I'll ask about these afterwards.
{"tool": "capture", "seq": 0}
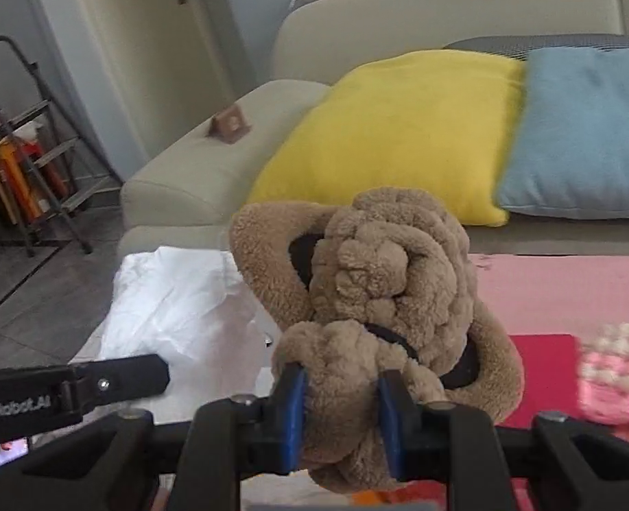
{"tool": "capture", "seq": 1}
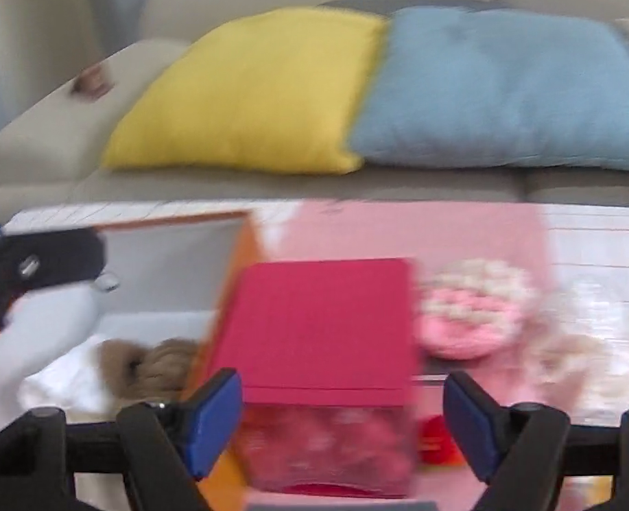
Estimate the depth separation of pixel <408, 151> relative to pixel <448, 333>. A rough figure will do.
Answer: 8 inches.
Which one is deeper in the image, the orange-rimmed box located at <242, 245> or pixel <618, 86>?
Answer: Pixel <618, 86>.
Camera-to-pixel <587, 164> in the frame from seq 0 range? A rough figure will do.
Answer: 21 inches.
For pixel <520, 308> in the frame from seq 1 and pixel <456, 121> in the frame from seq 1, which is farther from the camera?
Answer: Pixel <456, 121> in the frame from seq 1.
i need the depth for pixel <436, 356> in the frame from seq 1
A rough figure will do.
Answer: 16 inches.
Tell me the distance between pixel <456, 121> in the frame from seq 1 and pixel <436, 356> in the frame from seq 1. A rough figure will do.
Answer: 12 inches.
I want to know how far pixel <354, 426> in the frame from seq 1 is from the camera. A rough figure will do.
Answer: 11 inches.
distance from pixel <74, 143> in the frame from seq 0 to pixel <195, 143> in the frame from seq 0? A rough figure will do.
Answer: 58 inches.
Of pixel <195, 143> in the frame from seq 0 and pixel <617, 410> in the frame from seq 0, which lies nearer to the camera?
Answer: Pixel <617, 410> in the frame from seq 0.
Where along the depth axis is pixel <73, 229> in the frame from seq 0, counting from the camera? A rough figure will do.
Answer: 84 inches.
